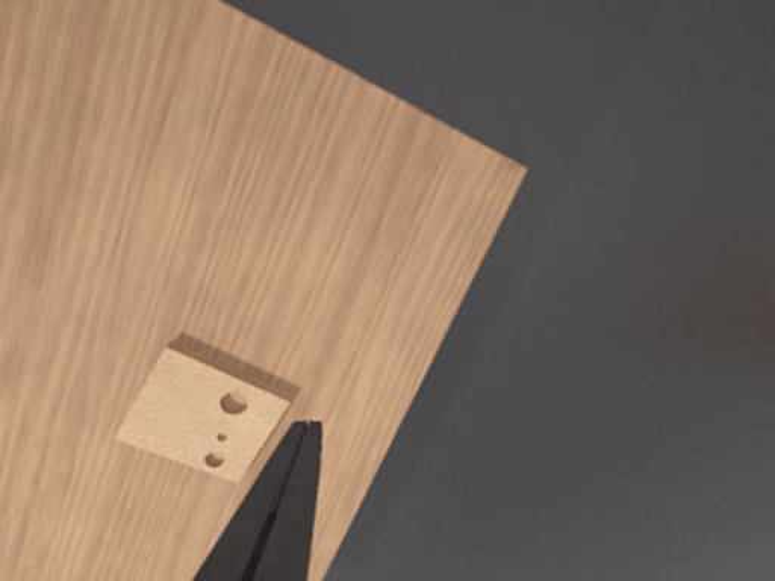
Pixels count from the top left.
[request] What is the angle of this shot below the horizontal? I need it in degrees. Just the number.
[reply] 71
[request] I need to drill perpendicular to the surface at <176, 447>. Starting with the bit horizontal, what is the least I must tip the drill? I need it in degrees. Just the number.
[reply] 90
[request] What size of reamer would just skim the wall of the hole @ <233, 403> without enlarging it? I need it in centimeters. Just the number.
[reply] 2
